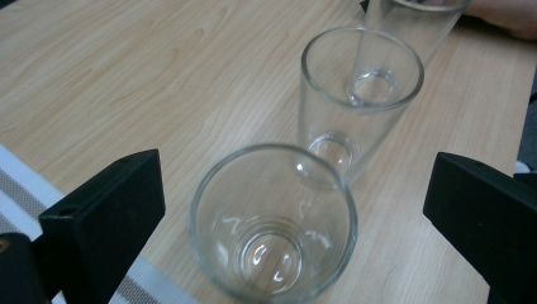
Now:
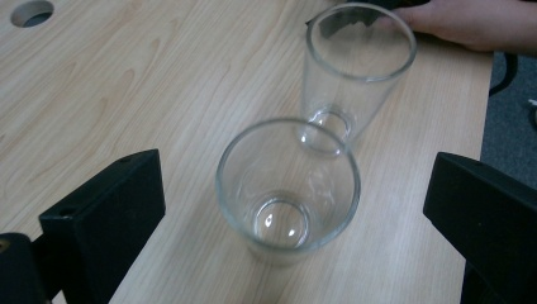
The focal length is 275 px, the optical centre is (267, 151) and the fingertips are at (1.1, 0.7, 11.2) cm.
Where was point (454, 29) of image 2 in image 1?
[503, 11]
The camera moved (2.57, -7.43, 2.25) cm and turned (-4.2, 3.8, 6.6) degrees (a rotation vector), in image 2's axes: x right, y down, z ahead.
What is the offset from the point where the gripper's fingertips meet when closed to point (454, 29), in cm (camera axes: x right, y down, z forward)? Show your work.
In image 1: (503, 11)
Lens distortion: small
Corrected for the turn = (503, 11) rotated by (4.2, -3.8, -6.6) degrees = (464, -33)
Disparity in y = -33 - 29 = -62 px
Pixels from centre = -33 - 151 = -184 px
Depth = (focal length * move down - pixels from centre * move ahead) / disparity = (275 * (-7.43) - (-184) * 2.25) / (-62) = (-2043.25 - (-414)) / (-62) = -1629.25 / (-62) = 26.3 cm
Right of the camera: about 18.1 cm
Down from the camera: about -11.8 cm
Offset = (right, down, depth) - fingertips = (18.1, -11.8, 26.3) - (1.1, 0.7, 11.2) = (17.0, -12.5, 15.1) cm
Between the fingers? no
